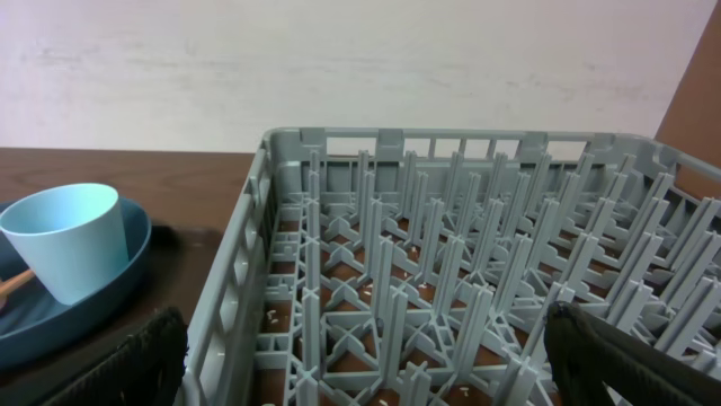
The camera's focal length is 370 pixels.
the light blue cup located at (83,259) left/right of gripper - left
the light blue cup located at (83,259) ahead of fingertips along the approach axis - 16.0 centimeters
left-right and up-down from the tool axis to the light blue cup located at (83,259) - 21.0 centimeters to the left and 8.5 centimeters down
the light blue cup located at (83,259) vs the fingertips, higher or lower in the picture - higher
